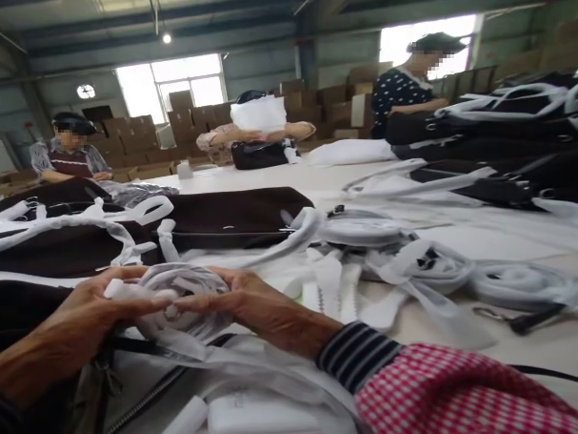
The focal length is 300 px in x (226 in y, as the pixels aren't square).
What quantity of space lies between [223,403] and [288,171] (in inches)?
47.66

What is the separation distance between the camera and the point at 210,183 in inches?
52.43

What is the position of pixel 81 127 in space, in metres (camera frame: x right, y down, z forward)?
(-1.072, -0.643, 1.336)

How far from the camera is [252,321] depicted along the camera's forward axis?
0.270 m

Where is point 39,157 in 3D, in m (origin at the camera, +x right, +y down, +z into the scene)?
(-1.277, -0.429, 1.252)

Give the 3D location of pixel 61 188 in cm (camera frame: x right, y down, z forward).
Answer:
(-75.3, -13.4, 83.1)

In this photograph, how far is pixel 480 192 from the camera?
2.532ft

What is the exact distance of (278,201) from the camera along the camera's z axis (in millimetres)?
645

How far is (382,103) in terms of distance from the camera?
6.276ft

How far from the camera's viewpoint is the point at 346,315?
37.9cm

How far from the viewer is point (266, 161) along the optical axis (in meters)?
1.480

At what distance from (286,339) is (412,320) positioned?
0.180m

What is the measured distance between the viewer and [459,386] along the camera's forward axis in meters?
0.247

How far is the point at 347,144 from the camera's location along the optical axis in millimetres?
1464

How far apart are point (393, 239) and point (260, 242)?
0.193m

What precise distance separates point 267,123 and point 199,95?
14.620ft

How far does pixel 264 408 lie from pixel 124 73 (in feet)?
21.337
